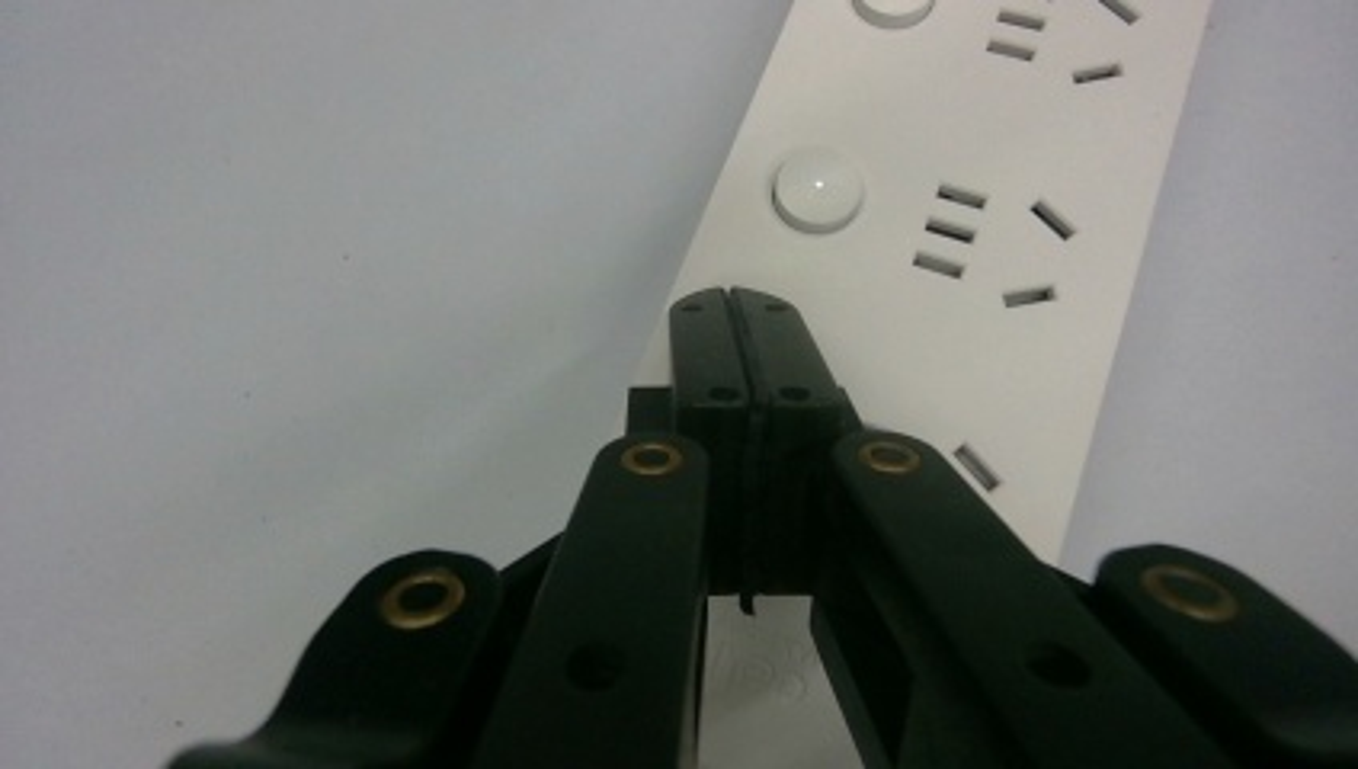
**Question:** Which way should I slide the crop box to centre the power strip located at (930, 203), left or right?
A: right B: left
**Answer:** A

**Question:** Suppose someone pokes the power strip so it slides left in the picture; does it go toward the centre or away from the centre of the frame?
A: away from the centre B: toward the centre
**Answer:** B

